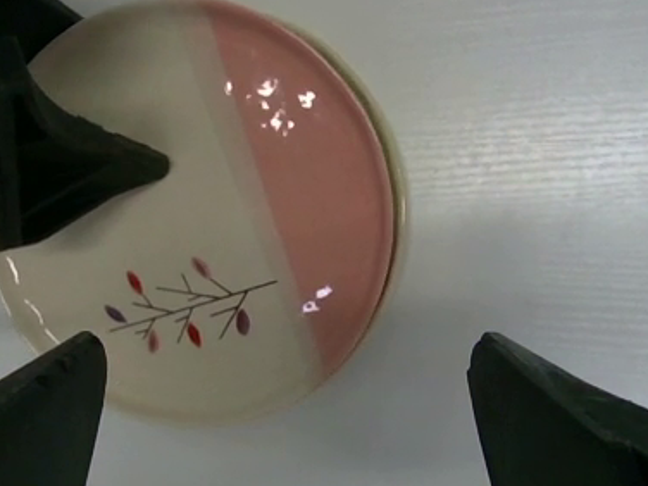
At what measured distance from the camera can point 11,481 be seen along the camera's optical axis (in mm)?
96

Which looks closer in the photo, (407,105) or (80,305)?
(407,105)

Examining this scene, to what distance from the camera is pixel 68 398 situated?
12.1 centimetres

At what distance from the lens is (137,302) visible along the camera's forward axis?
1.146 ft

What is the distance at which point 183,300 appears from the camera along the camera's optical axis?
0.343 m

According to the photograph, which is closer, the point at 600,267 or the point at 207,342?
the point at 600,267

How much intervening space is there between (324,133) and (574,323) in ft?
0.476

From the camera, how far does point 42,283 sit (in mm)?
362

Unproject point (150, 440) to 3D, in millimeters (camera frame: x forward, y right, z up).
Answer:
(366, -95, -108)

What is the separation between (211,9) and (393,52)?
0.092m

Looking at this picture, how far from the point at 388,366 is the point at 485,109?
0.131 meters

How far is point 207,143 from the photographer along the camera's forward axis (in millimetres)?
336

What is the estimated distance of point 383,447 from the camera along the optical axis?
1.112ft

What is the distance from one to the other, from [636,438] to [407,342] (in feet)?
0.813

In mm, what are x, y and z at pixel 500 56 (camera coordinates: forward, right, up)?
(315, 81, 86)

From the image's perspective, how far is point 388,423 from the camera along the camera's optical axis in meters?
0.338

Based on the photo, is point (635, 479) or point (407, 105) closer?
point (635, 479)
